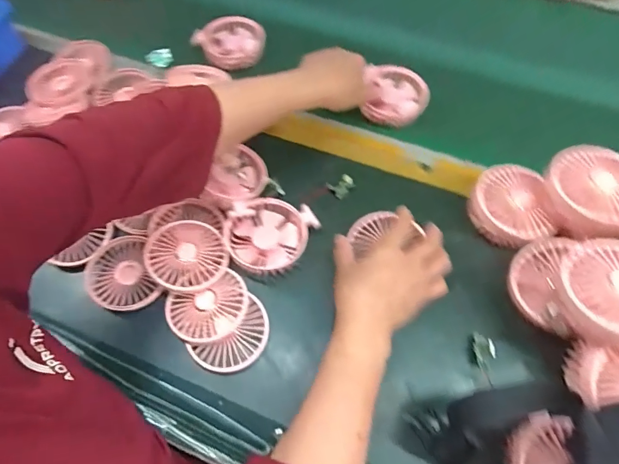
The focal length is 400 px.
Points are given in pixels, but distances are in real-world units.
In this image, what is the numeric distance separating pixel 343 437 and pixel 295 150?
344 mm

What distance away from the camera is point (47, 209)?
0.287 m

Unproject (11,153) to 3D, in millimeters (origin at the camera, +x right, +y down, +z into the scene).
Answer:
(-213, -56, 267)

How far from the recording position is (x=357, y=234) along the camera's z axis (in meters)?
0.470

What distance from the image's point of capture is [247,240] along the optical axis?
456 millimetres

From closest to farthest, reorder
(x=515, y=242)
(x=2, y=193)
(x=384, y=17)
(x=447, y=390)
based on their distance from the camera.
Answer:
(x=2, y=193) → (x=447, y=390) → (x=515, y=242) → (x=384, y=17)

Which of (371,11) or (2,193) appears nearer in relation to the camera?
(2,193)

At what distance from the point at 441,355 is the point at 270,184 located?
0.879 ft

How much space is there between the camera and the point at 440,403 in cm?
39.7

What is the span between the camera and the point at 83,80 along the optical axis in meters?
0.560

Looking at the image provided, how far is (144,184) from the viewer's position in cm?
35.3

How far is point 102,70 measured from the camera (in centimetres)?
57.0

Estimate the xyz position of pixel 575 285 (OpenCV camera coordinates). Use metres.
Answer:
(0.226, 0.046, 0.367)

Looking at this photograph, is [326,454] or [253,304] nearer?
[326,454]

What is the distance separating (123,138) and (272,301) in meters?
0.288

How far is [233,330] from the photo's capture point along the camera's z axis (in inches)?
16.09

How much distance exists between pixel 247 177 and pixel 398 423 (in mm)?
308

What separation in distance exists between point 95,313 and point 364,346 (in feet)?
1.283

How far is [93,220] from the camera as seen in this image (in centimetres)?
34.6

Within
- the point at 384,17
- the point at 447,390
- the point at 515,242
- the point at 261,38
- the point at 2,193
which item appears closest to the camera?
the point at 2,193

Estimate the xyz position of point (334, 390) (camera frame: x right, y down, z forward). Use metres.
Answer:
(0.021, 0.138, 0.354)

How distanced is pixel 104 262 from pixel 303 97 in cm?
29.6

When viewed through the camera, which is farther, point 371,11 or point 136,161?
point 371,11
